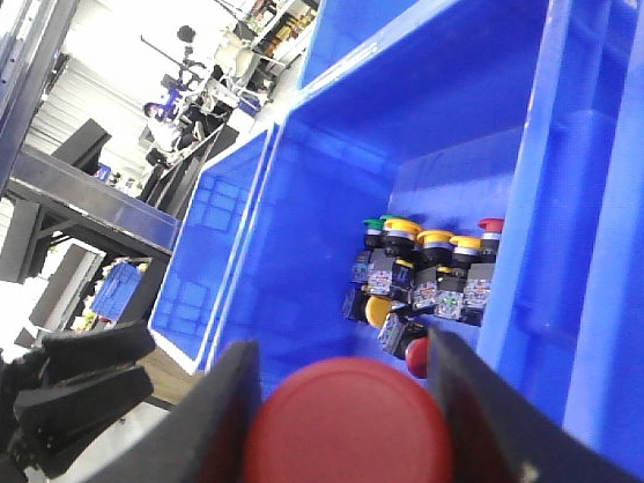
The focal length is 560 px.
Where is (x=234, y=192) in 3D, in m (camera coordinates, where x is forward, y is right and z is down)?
(1.074, -0.166, -0.093)

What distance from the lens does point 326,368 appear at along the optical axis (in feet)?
0.32

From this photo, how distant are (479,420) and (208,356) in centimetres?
57.0

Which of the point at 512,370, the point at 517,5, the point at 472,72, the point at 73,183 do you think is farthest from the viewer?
the point at 73,183

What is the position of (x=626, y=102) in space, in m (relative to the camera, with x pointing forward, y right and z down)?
(0.203, 0.111, -0.051)

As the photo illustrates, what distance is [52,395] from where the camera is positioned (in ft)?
1.07

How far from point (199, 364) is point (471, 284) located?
33.3cm

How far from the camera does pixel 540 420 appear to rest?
8.2cm

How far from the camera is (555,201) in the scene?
0.25 meters

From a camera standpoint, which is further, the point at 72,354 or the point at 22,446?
the point at 72,354

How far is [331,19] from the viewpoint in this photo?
0.65 metres

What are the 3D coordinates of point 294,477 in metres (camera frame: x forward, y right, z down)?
(0.087, -0.004, 0.036)

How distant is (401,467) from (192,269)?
38.77 inches

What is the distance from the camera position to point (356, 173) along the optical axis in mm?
693

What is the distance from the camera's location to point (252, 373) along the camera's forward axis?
10.5cm

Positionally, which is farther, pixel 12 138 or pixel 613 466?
pixel 12 138

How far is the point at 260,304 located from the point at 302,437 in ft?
1.80

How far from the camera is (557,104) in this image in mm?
244

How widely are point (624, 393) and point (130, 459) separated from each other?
0.523ft

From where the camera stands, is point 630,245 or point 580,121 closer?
point 630,245

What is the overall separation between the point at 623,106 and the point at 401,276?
357mm

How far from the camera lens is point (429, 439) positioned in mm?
90

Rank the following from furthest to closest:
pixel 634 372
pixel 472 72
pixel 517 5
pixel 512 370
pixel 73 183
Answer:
pixel 73 183
pixel 472 72
pixel 517 5
pixel 512 370
pixel 634 372
